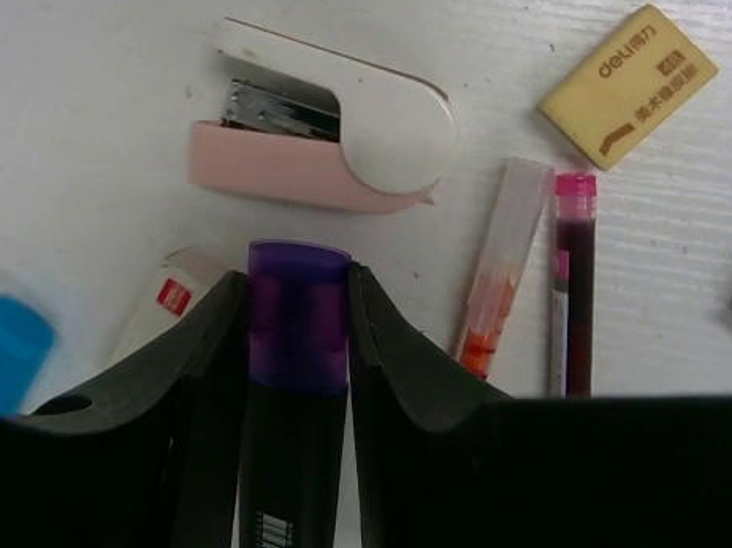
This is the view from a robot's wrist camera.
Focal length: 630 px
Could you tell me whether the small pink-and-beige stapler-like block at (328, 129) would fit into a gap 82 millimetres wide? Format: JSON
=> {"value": true}
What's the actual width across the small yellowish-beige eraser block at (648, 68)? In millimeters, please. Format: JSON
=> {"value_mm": 21}
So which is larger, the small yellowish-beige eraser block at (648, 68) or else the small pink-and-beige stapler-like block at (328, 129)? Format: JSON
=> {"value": "small pink-and-beige stapler-like block"}
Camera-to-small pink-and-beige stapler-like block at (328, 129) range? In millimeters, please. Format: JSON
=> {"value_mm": 148}
